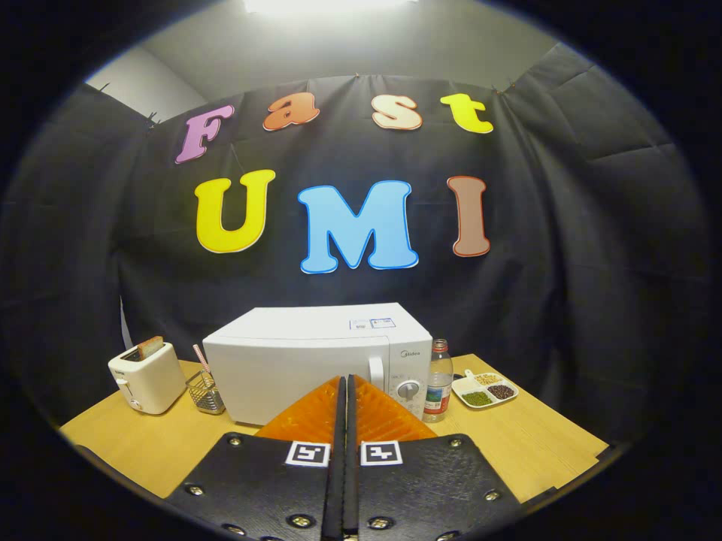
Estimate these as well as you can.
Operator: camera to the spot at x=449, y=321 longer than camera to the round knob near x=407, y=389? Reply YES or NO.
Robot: YES
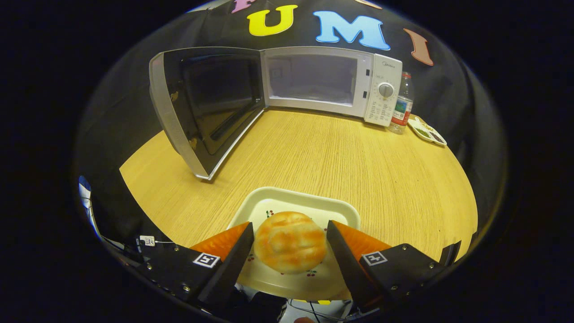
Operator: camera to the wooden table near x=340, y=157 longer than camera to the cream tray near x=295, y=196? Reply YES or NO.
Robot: YES
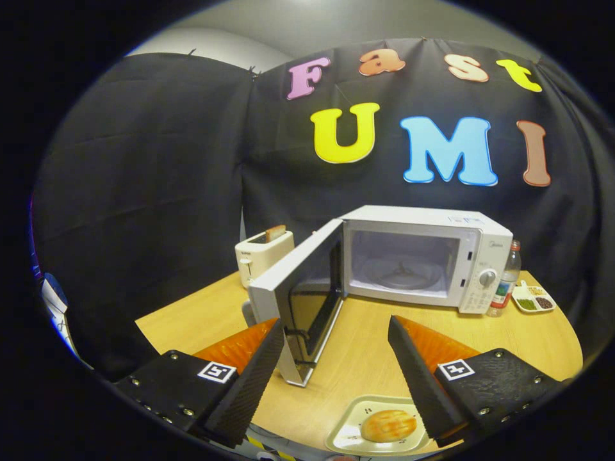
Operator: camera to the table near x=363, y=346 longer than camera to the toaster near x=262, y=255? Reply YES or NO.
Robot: NO
